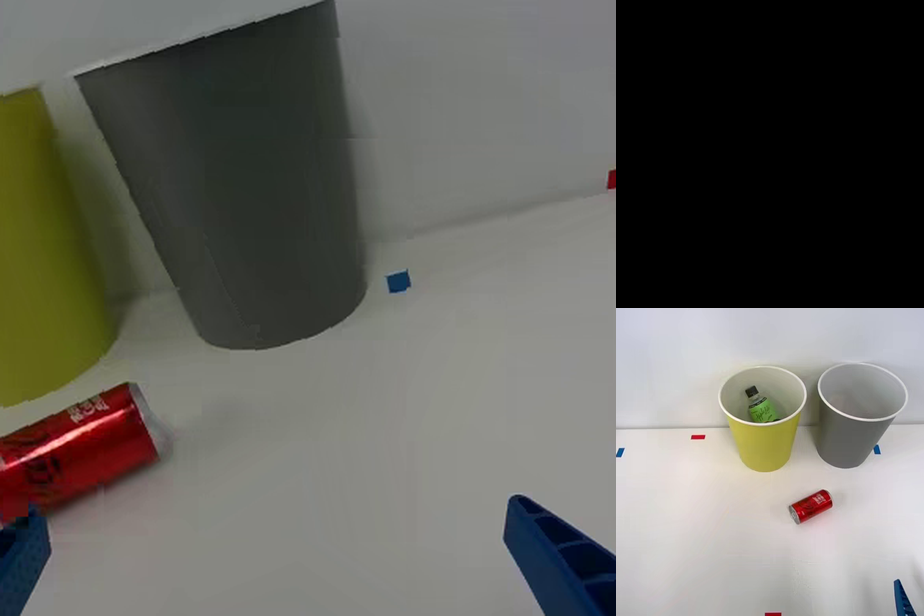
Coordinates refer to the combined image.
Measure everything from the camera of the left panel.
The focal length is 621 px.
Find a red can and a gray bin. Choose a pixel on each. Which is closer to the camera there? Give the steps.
Red can: at (63, 451), depth ≈ 35.5 cm
Gray bin: at (239, 199), depth ≈ 42.3 cm
Comparison: 35.5 < 42.3
Closer: red can
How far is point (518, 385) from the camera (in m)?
0.37
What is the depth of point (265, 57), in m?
0.38
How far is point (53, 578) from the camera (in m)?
0.33
